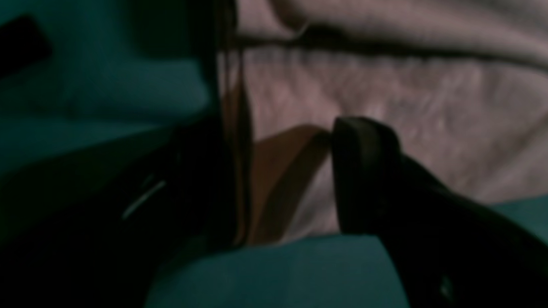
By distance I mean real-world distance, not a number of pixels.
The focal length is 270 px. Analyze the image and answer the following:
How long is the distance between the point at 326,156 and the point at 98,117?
0.301 feet

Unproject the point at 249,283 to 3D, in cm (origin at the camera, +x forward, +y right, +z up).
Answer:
(11.9, -1.1, -5.7)

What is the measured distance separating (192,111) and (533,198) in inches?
8.19

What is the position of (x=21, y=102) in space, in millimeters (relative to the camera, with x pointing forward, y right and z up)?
(94, -85, 17)

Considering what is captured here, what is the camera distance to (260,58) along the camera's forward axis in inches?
4.61

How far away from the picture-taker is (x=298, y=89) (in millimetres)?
123

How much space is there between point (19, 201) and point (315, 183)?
10.9 cm

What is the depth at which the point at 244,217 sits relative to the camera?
11.6cm

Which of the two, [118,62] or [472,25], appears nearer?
[118,62]

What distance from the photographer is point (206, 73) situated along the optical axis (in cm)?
11.1

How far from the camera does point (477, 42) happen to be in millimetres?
147

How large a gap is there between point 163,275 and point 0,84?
8.7 cm

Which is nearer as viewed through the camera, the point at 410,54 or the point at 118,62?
the point at 118,62

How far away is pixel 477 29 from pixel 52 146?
20.7 cm

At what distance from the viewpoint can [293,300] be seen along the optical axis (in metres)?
0.125

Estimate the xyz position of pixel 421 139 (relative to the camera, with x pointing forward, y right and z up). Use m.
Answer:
(0.136, 0.075, 0.007)

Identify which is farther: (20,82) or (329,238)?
(329,238)

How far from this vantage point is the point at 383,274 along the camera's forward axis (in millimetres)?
139

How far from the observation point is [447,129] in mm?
141

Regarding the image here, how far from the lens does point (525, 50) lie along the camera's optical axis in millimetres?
158

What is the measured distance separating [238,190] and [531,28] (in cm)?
19.9
